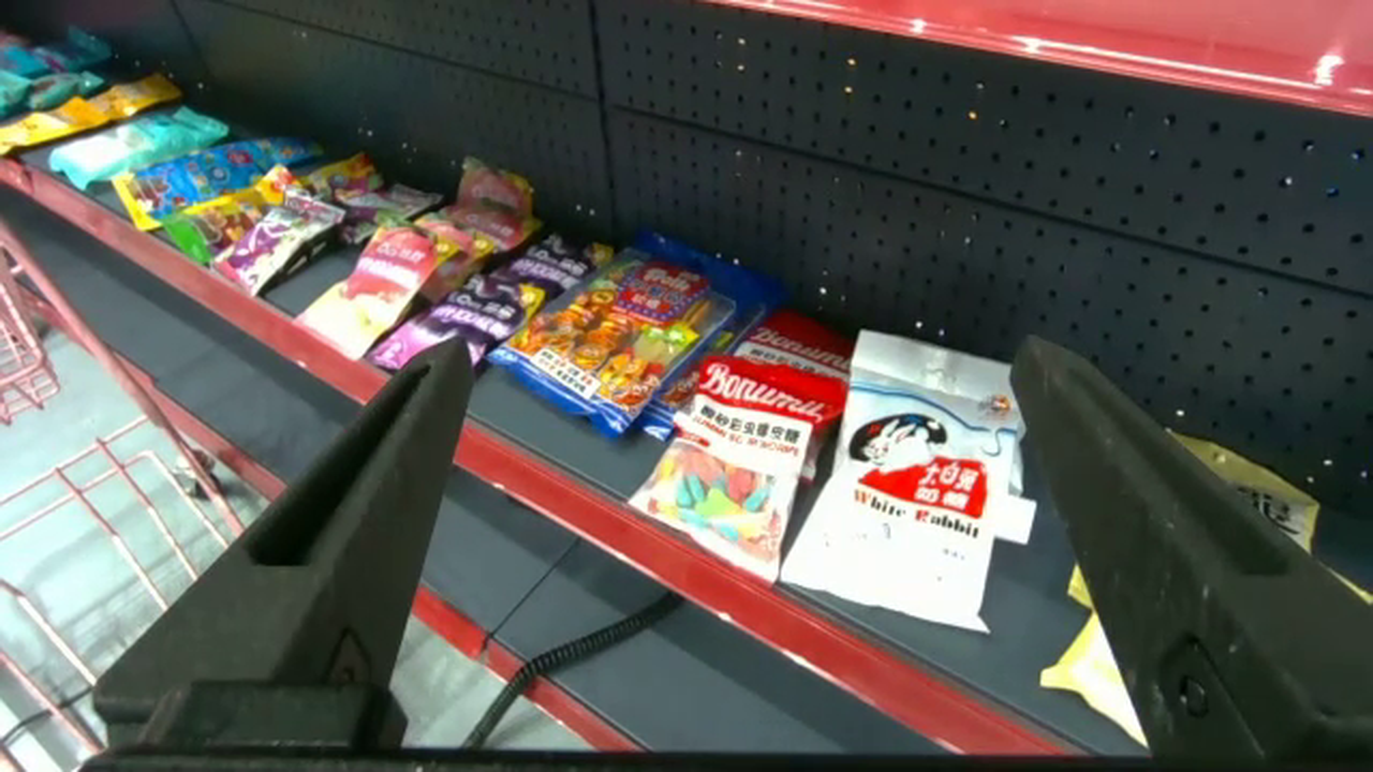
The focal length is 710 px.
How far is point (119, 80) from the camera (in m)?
1.209
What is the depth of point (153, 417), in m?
0.931
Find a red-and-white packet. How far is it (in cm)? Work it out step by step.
Pixel: (717, 492)
Endpoints: (677, 420), (800, 477)
Span in the image = √((800 − 677)² + (477 − 420)²) = 136 px
Actual span ≈ 11.1 cm
Depth = focal length × actual span ÷ span in the image = 710 × 11.1 ÷ 136 = 57.9 cm
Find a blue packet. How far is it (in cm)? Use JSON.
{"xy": [612, 339], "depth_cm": 65.0}
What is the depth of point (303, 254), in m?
0.807
